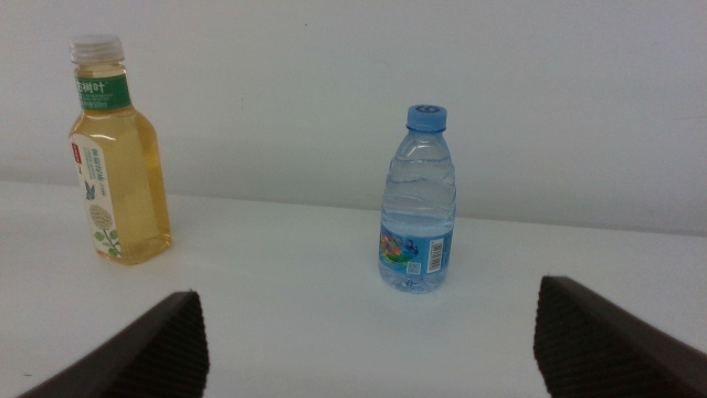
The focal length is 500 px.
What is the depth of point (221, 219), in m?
0.583
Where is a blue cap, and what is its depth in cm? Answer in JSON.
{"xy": [426, 118], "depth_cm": 42.5}
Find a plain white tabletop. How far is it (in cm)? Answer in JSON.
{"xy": [276, 299], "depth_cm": 45.0}
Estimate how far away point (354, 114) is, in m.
0.635
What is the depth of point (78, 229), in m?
0.545
